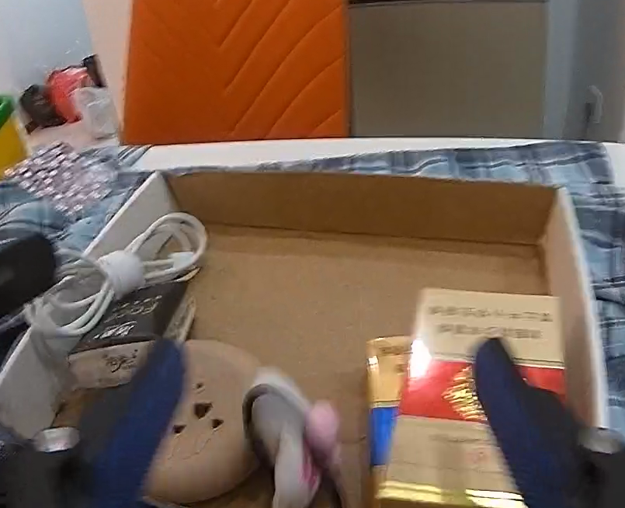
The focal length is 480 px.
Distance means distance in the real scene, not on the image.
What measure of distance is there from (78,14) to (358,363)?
344.7cm

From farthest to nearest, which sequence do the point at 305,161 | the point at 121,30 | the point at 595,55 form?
1. the point at 121,30
2. the point at 595,55
3. the point at 305,161

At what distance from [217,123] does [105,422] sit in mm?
571

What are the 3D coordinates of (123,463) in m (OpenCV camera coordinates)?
(-0.034, 0.038, 0.076)

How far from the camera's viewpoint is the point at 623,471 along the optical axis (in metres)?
0.061

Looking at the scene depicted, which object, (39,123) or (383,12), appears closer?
(383,12)

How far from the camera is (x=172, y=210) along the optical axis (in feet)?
0.982

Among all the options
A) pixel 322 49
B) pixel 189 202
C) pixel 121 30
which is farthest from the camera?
pixel 121 30

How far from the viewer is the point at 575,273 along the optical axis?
0.598ft

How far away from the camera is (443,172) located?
12.44 inches

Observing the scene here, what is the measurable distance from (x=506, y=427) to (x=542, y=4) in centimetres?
95.8

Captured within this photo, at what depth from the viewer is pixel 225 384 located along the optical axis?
0.196m

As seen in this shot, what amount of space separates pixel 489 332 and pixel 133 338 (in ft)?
0.453

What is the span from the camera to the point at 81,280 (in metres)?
0.224

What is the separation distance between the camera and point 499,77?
89.7cm

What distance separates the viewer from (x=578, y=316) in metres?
0.172

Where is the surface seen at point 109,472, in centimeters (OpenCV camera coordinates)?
(-3.5, 3.8, 7.1)

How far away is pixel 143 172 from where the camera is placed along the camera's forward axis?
0.368 metres

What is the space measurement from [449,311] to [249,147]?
271 millimetres

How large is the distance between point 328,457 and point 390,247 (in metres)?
0.139

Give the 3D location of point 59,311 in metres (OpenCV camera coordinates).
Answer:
(-0.125, 0.030, 0.211)

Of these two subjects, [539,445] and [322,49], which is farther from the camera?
[322,49]

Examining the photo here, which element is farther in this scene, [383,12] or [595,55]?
[595,55]
